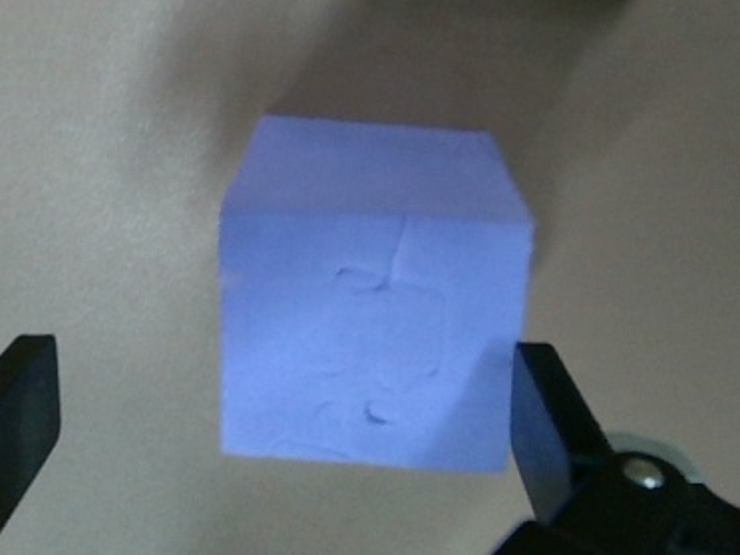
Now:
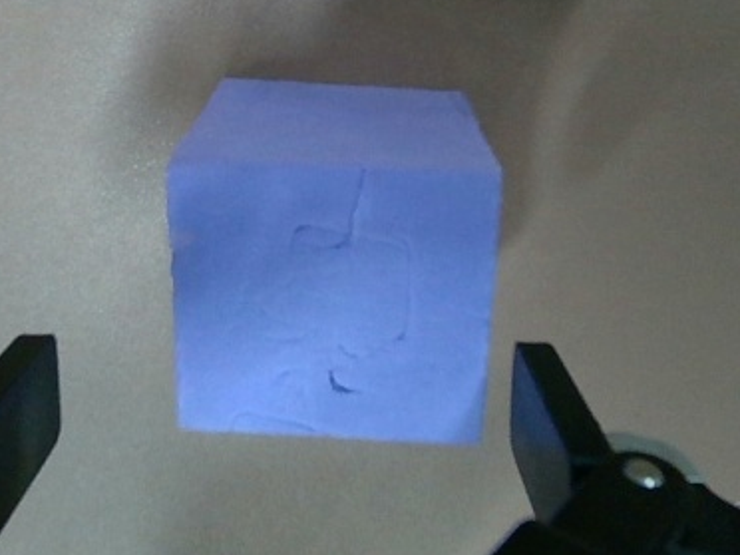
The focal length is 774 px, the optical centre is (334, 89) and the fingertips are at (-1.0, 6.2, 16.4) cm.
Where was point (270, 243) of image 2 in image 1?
[313, 284]
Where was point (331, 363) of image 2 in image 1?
[367, 395]
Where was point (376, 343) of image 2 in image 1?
[411, 378]
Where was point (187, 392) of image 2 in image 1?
[231, 420]
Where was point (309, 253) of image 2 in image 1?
[350, 294]
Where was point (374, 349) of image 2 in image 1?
[409, 384]
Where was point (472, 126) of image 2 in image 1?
[501, 171]
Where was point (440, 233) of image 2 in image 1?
[473, 279]
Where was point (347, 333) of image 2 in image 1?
[383, 368]
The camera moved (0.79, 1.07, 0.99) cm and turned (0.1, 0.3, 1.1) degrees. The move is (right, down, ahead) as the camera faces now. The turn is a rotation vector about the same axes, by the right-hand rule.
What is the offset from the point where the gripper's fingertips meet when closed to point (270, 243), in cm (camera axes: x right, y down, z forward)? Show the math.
Match in image 1: (313, 284)
Lens distortion: small
Without the rotation = (313, 284) rotated by (-0.1, -0.3, -1.1) degrees = (313, 286)
Shift in x = 313 - 270 = 43 px
Pixels from centre = 313 - 334 = -21 px
Depth = (focal length · move right - pixels from centre · move ahead) / shift = (774 · 0.79 - (-21) · 0.99) / 43 = (611.46 - (-20.79)) / 43 = 632.25 / 43 = 14.7 cm
Right of the camera = (x - centre x) · depth / focal length = (270 - 334) · 14.7 / 774 = -1.2 cm
Down from the camera = (y - centre y) · depth / focal length = (243 - 89) · 14.7 / 774 = 2.9 cm
Offset = (right, down, depth) - fingertips = (-1.2, 2.9, 14.7) - (-1.0, 6.2, 16.4) = (-0.2, -3.3, -1.7) cm
Is that point where the fingertips would close? no
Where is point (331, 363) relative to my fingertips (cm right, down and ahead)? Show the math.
Match in image 1: (367, 395)
Lens distortion: small
Without the rotation = (367, 395) rotated by (-0.1, -0.3, -1.1) degrees = (369, 396)
Shift in x = 369 - 331 = 38 px
Pixels from centre = 369 - 334 = 35 px
Depth = (focal length · move right - pixels from centre · move ahead) / shift = (774 · 0.79 - 35 · 0.99) / 38 = (611.46 - 34.65) / 38 = 576.81 / 38 = 15.2 cm
Right of the camera = (x - centre x) · depth / focal length = (331 - 334) · 15.2 / 774 = -0.1 cm
Down from the camera = (y - centre y) · depth / focal length = (363 - 89) · 15.2 / 774 = 5.4 cm
Offset = (right, down, depth) - fingertips = (-0.1, 5.4, 15.2) - (-1.0, 6.2, 16.4) = (0.9, -0.8, -1.2) cm
Is that point where the fingertips would close? yes
